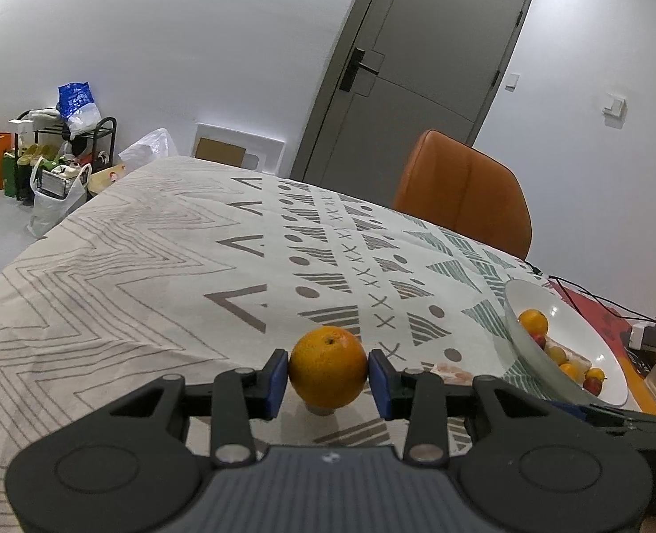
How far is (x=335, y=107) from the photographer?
1502 millimetres

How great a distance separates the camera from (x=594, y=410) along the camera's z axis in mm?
164

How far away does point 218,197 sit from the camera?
35.5 centimetres

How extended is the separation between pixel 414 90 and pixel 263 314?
5.399 feet

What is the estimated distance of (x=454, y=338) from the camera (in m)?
0.275

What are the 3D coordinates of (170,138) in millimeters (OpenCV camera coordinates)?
(-743, -609, 1351)

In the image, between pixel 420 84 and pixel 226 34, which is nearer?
pixel 226 34

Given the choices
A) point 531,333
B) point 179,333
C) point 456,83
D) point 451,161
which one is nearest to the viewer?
point 179,333

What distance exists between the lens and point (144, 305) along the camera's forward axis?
0.186 meters

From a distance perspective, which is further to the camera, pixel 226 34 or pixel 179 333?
pixel 226 34

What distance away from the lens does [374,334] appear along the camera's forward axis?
246 millimetres

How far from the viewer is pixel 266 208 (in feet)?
1.218

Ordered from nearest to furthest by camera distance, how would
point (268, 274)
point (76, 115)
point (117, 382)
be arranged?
point (117, 382) < point (268, 274) < point (76, 115)

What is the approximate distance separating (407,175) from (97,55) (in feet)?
5.581

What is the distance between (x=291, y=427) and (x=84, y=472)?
5.06 inches

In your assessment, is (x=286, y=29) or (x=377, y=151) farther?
(x=377, y=151)

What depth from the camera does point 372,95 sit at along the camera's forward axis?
1.485m

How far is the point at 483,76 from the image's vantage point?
1446 millimetres

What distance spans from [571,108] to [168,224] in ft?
4.872

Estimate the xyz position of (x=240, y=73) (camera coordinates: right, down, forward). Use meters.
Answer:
(-0.419, -0.932, 1.356)

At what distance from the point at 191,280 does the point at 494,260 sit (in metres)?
0.479

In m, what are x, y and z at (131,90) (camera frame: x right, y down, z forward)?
(-1.001, -0.908, 1.286)

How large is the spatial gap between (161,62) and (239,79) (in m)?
0.426
